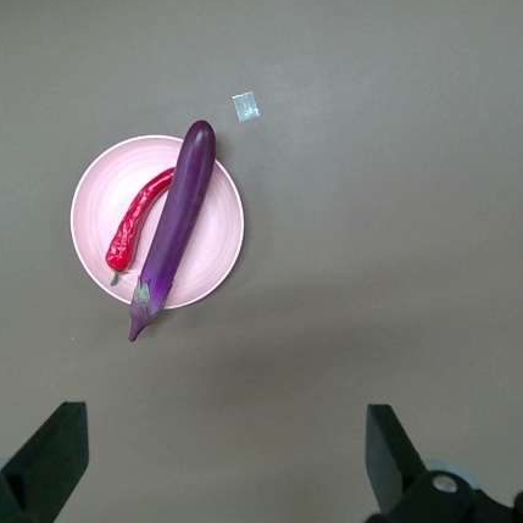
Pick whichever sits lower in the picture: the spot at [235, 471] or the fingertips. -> The spot at [235, 471]
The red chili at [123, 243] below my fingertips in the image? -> No
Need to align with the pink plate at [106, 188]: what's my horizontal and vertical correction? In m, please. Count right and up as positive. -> (-0.166, +0.083)
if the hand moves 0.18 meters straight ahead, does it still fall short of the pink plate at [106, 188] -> Yes
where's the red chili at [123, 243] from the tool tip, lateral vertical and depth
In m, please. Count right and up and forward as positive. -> (-0.142, +0.022, +0.368)
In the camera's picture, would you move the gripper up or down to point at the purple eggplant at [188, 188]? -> up
